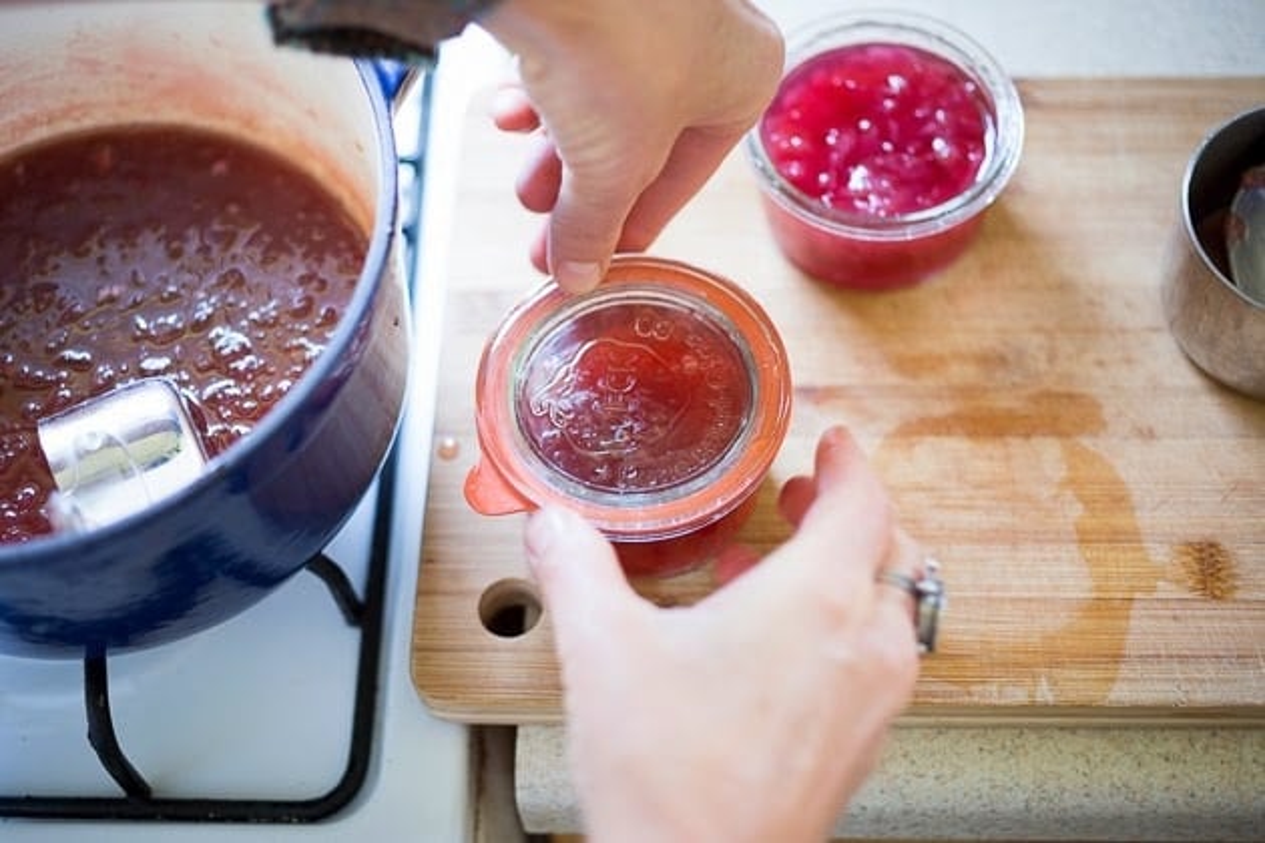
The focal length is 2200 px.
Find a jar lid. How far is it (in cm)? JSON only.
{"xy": [631, 400], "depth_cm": 67.6}
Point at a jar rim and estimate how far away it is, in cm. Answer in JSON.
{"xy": [637, 504], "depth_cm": 65.4}
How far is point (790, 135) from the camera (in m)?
0.754
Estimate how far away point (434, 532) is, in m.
0.713
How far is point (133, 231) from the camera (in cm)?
72.2
